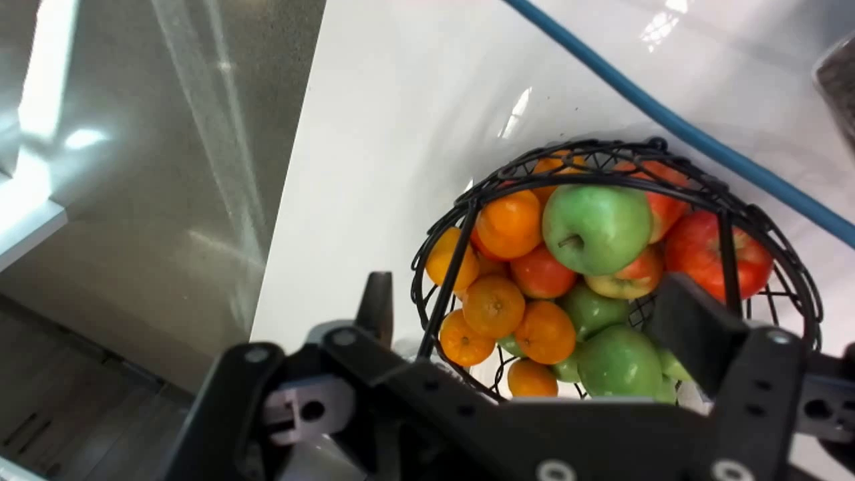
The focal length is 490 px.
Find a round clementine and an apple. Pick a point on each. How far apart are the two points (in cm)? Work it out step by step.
Round clementine: pixel (494, 302), depth ≈ 41.9 cm
Apple: pixel (598, 222), depth ≈ 31.2 cm
Offset across the image ≈ 8.3 cm
Depth offset = 41.9 − 31.2 = 10.7 cm
Distance = √(offset across the image² + depth offset²) = √(8.3² + 10.7²) = 13.5 cm
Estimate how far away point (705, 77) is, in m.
0.348
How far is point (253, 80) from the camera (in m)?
1.637
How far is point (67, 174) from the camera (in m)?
2.376
